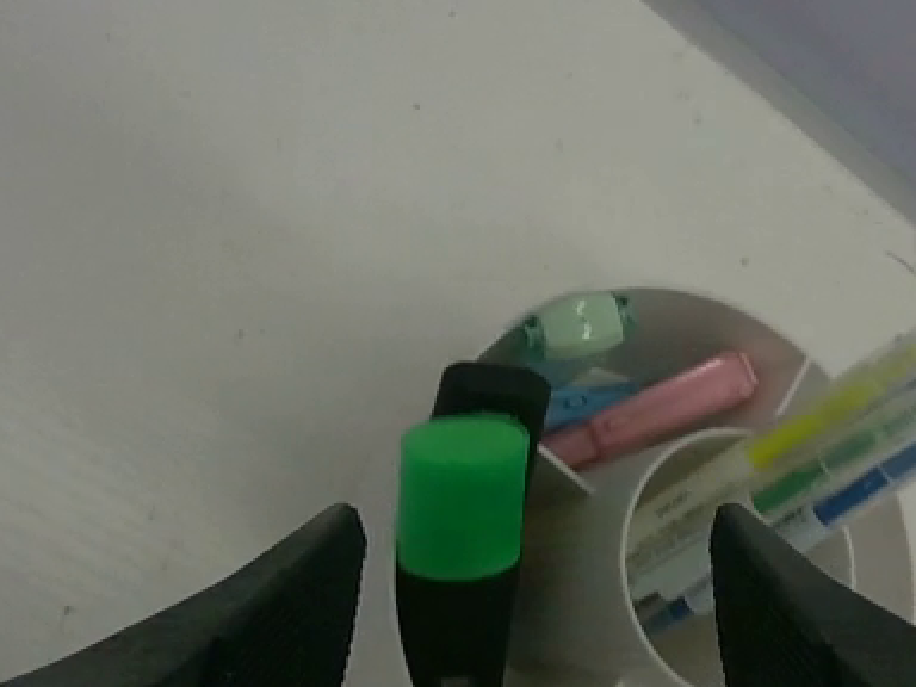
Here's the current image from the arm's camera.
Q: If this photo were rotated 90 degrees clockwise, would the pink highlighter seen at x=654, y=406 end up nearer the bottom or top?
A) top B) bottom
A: B
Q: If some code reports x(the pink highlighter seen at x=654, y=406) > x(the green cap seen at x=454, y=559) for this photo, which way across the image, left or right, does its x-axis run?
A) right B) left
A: A
